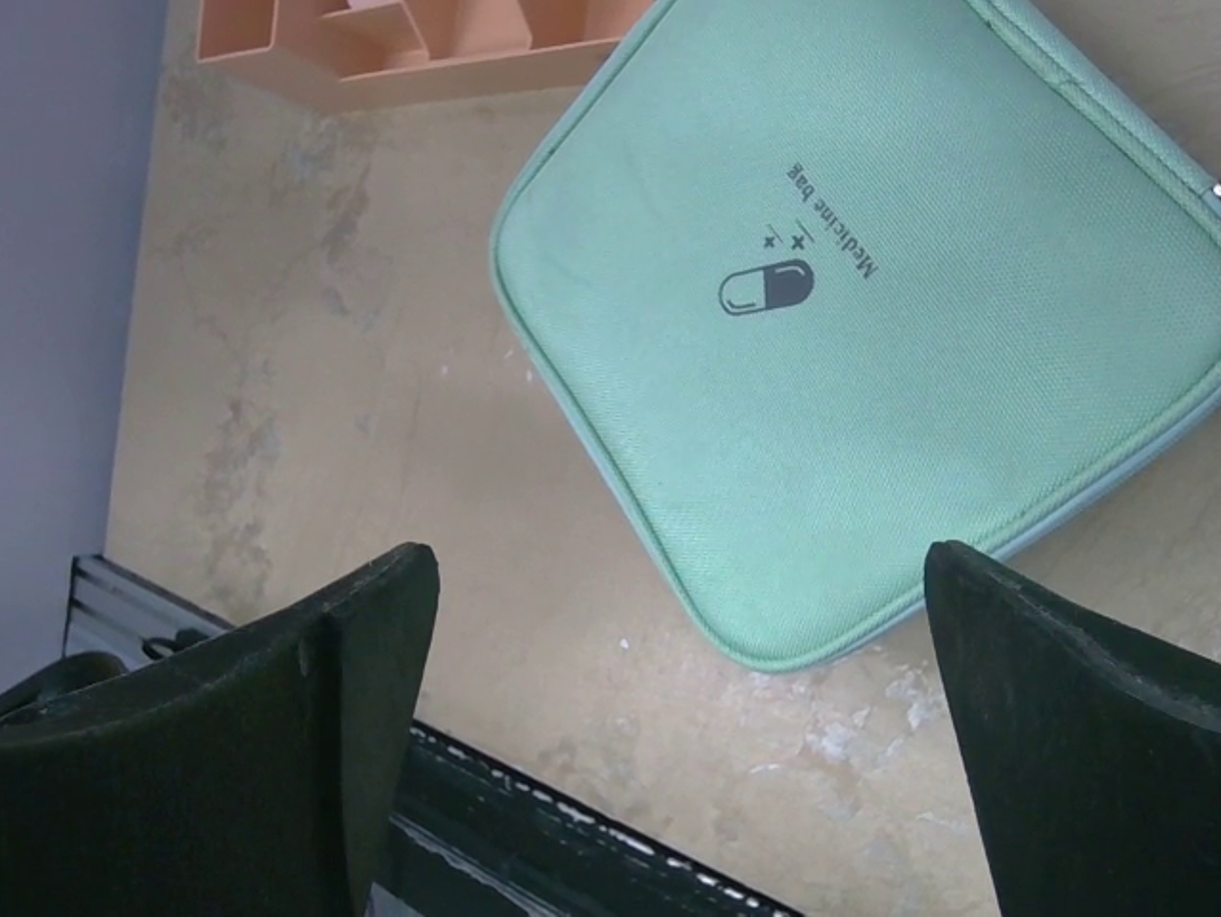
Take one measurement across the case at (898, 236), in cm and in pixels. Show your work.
Real size ~ 22.8 cm
Edges: (583, 441), (1120, 93)
Apparent size = sqrt((1120 - 583)**2 + (441 - 93)**2) = 640 px
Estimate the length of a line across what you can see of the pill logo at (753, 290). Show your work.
Real size ~ 3.8 cm
Edges: (719, 297), (813, 278)
Apparent size = sqrt((813 - 719)**2 + (297 - 278)**2) = 96 px
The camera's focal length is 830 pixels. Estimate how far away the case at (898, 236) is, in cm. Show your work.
Depth = focal length * real size / apparent size = 830 * 22.8 / 640 = 29.6 cm
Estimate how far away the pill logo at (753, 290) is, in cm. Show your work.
Depth = focal length * real size / apparent size = 830 * 3.8 / 96 = 32.9 cm
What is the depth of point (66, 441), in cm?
73.5
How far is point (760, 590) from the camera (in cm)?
31.1
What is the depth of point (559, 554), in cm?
47.8
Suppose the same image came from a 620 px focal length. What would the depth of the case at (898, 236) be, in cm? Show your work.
Depth = focal length * real size / apparent size = 620 * 22.8 / 640 = 22.1 cm
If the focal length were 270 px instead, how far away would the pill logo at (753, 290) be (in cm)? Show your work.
Depth = focal length * real size / apparent size = 270 * 3.8 / 96 = 10.7 cm
